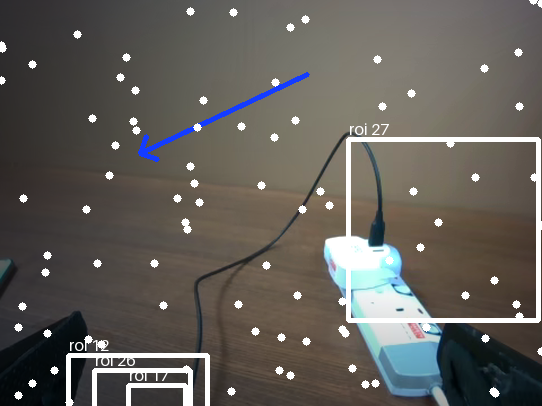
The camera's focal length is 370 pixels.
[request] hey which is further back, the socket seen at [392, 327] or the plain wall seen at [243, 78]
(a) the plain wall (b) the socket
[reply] (a)
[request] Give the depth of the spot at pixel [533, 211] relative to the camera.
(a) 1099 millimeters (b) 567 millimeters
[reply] (b)
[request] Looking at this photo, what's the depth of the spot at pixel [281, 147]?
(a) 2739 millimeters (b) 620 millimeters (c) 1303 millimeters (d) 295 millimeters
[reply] (b)
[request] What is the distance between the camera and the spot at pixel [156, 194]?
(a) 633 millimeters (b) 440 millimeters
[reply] (a)
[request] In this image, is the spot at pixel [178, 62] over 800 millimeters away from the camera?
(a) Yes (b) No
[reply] (b)
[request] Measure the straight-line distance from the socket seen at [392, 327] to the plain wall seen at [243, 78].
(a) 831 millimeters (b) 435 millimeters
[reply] (b)
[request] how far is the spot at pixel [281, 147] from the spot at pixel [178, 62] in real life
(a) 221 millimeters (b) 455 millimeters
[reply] (a)
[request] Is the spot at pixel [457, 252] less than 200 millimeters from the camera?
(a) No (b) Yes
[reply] (a)
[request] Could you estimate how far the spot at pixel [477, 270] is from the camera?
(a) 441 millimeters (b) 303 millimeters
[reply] (a)
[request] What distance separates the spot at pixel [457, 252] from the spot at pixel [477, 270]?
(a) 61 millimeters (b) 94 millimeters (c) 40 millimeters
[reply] (c)
